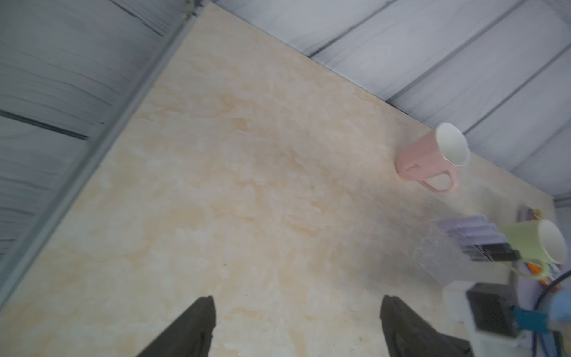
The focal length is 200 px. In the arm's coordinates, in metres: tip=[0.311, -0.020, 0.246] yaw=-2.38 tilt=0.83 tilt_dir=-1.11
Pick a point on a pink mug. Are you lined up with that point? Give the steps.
Pink mug: at (439, 153)
Spot straight below the gripper: (245, 272)
Offset right in the picture ≈ 0.315 m
Offset up in the picture ≈ 0.188 m
Picture right, in the arm's axes = (cos(yaw), sin(yaw)) = (cos(-2.38), sin(-2.38)) = (-0.724, -0.690)
Picture up, in the arm's axes = (-sin(yaw), cos(yaw)) = (0.690, -0.724)
Move = offset right * picture right + offset up * picture up = 0.315 * (-0.724, -0.690) + 0.188 * (0.690, -0.724) = (-0.098, -0.353) m
New position = tip + move = (0.311, -0.020) + (-0.098, -0.353) = (0.213, -0.373) m
Distance to move = sqrt((-0.098)^2 + (-0.353)^2) = 0.366 m
Lined up (within 0.02 m)? 0.366 >= 0.02, so no
